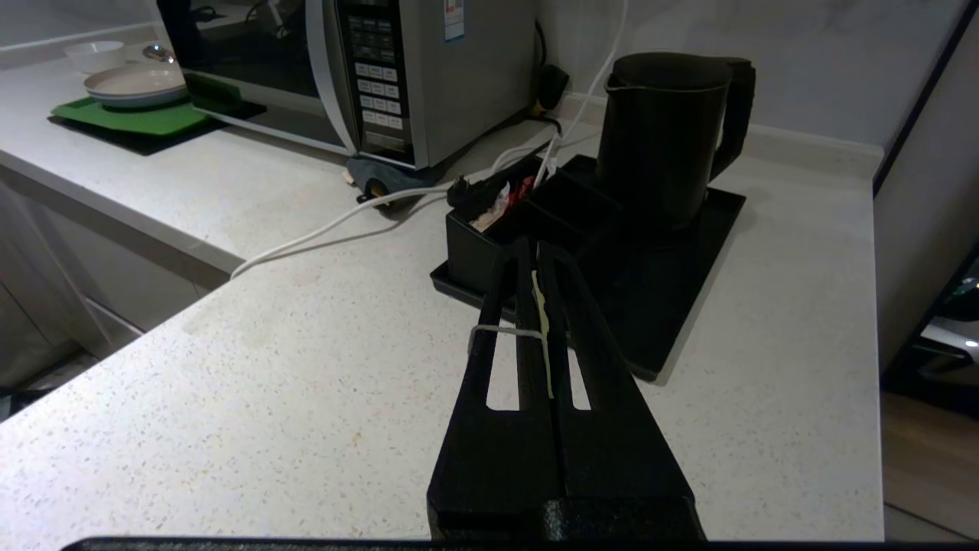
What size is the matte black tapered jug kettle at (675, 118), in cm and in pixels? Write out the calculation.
Actual size ≈ 18.7 cm
Endpoints: (663, 234), (683, 54)
Size in the image = √((683 - 663)² + (234 - 54)²) = 181 px
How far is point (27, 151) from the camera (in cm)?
80.9
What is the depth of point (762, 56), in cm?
70.7
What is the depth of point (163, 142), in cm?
81.2
